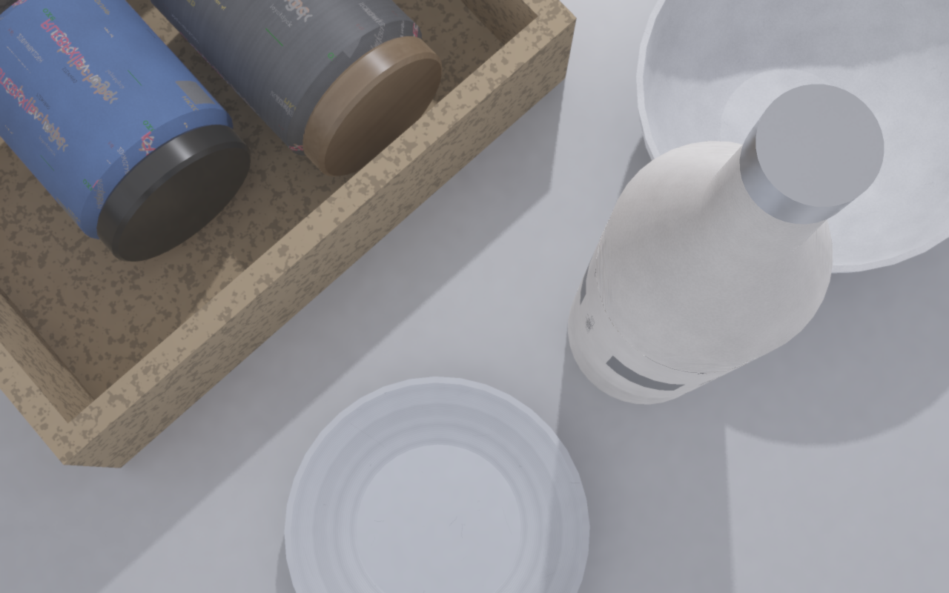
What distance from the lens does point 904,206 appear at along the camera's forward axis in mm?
539

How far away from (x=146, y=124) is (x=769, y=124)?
0.311 metres

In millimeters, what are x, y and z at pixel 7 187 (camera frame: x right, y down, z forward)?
(-240, -56, 570)

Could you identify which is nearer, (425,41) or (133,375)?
(133,375)

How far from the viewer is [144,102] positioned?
48.9 cm

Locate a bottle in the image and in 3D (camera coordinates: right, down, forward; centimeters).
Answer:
(722, 248), at (7.1, -1.4, 31.8)

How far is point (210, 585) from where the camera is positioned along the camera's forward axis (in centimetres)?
53.8

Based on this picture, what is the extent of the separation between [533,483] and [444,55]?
0.225 metres

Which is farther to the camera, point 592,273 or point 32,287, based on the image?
point 32,287

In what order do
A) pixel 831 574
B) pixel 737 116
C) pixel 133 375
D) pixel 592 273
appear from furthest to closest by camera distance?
pixel 737 116 > pixel 831 574 > pixel 133 375 > pixel 592 273

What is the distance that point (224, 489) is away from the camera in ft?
1.790

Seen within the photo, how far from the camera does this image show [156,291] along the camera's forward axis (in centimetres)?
56.0

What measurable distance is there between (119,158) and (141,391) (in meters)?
0.102

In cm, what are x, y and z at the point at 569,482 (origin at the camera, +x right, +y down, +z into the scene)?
(4.5, 8.8, 52.3)

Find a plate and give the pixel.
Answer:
[437, 497]

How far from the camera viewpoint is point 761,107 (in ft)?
1.874

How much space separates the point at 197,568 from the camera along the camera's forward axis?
0.539 m

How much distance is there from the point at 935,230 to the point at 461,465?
0.246 metres

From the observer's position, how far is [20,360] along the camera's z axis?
0.489 m
